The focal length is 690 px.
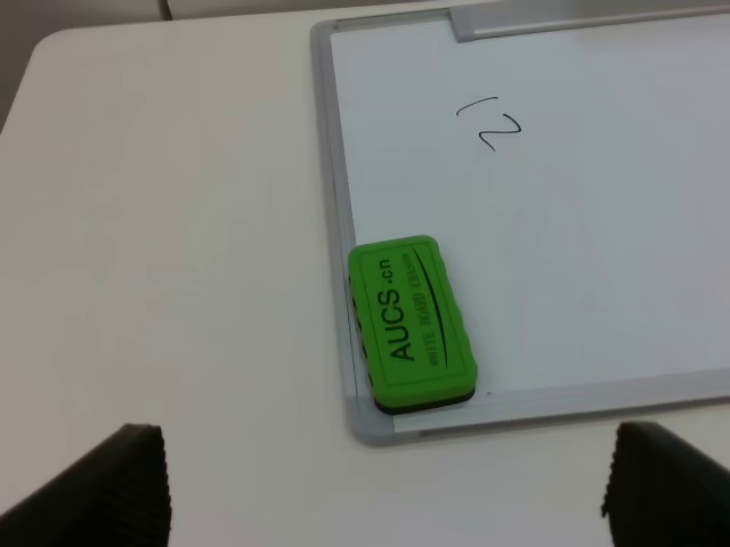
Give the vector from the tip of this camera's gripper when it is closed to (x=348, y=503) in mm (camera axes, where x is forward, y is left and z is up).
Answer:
(221, 15, -81)

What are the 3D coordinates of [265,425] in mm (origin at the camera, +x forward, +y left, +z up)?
(372, 57, -79)

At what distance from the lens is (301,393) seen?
1.255ft

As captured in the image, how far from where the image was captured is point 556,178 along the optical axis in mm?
474

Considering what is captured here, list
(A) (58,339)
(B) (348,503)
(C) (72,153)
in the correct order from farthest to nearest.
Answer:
(C) (72,153) → (A) (58,339) → (B) (348,503)

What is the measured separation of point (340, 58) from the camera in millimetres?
557

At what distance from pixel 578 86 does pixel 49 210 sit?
39.1 cm

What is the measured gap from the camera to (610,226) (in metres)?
0.45

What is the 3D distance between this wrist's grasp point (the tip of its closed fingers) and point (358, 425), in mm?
245

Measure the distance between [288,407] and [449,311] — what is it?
0.338 feet

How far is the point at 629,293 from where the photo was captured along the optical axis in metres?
0.41

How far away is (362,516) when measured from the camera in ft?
1.12

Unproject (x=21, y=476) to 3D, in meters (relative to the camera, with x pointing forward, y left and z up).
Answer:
(0.359, 0.180, -0.102)

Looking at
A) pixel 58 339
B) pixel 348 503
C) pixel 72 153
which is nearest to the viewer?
pixel 348 503

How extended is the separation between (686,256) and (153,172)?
357mm

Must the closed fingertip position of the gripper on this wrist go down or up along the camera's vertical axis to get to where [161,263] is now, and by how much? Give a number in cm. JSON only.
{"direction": "up", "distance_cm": 3.9}

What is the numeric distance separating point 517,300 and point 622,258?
0.07m

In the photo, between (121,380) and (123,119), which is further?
(123,119)

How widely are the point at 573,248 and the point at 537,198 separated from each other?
4.6 centimetres

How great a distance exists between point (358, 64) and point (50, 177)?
24.5 centimetres

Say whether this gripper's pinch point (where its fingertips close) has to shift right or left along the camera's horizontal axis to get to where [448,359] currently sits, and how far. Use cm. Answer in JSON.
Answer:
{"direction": "right", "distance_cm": 3.7}

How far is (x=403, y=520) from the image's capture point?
33.8 cm

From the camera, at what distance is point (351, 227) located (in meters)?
0.45

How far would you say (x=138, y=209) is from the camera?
469mm

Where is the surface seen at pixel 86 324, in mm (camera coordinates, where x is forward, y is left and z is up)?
(415, 170, -27)

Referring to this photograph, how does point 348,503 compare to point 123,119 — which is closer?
point 348,503

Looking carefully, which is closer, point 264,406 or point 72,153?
point 264,406
